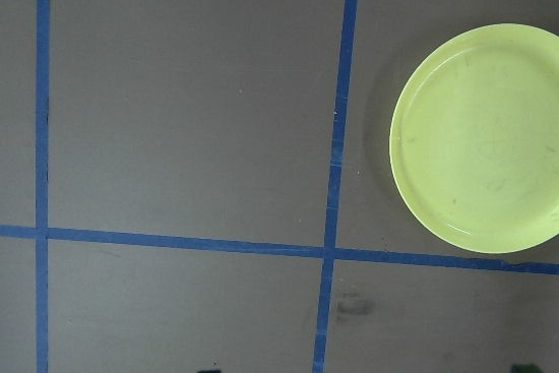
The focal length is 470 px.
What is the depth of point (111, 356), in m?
0.41
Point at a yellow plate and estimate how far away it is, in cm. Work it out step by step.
Position in the image: (500, 143)
Endpoints: (501, 24), (501, 252)
Size in the image = 252 − 24 = 228 px
Real size ≈ 18.5 cm
Depth = focal length × real size / size in the image = 470 × 18.5 / 228 = 38.1 cm
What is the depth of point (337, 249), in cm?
40.7
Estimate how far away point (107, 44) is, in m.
0.37
